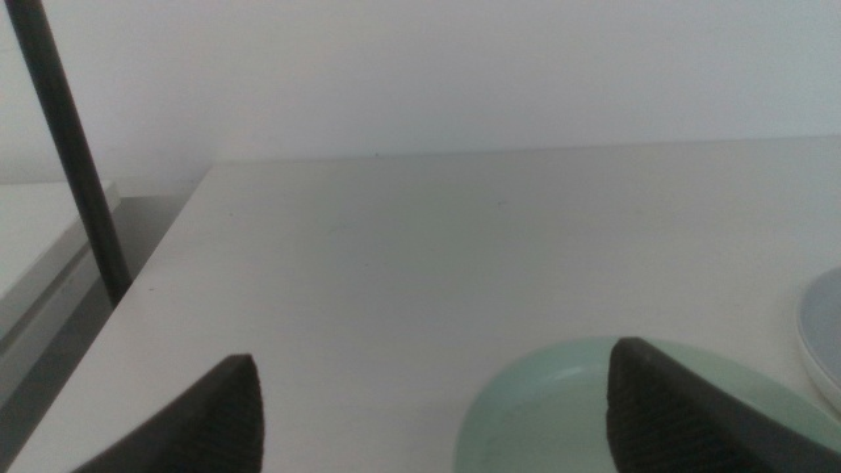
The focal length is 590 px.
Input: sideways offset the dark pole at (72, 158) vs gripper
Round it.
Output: Roughly 0.22 metres left for the dark pole at (72, 158).
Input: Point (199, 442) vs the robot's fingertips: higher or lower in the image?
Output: Point (199, 442) is lower in the image.
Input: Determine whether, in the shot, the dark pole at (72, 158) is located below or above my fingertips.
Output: The dark pole at (72, 158) appears above the fingertips in the shot.
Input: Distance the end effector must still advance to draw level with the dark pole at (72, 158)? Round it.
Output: 0.27 metres or so.
